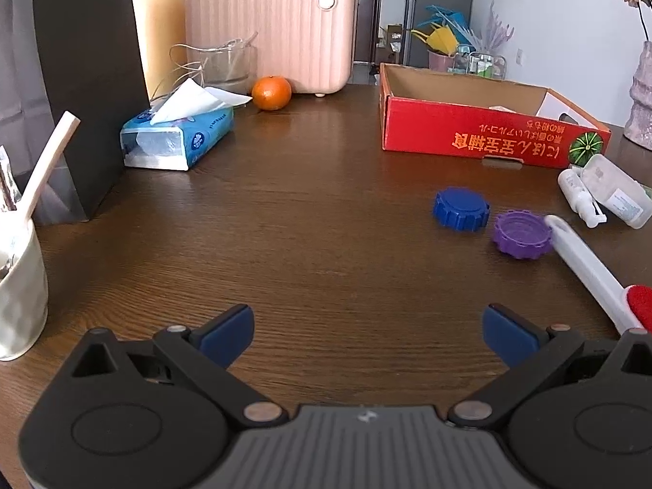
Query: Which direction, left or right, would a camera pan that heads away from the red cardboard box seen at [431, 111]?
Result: Left.
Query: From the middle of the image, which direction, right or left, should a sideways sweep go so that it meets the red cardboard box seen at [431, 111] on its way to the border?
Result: Right.
